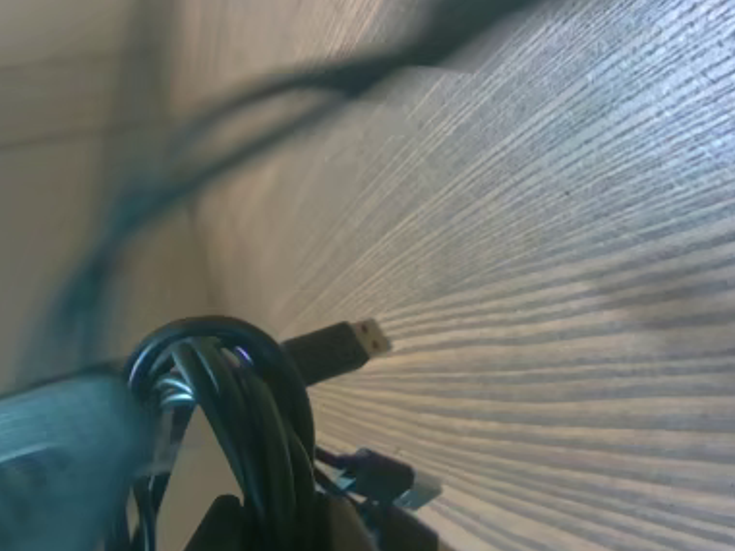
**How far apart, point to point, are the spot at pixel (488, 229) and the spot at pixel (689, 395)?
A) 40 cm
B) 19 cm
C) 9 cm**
C) 9 cm

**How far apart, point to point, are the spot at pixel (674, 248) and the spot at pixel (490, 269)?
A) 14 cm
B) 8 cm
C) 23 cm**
B) 8 cm

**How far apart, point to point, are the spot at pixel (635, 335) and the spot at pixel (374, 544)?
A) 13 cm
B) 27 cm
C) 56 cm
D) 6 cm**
A) 13 cm

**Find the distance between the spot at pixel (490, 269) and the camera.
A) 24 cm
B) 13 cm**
A) 24 cm

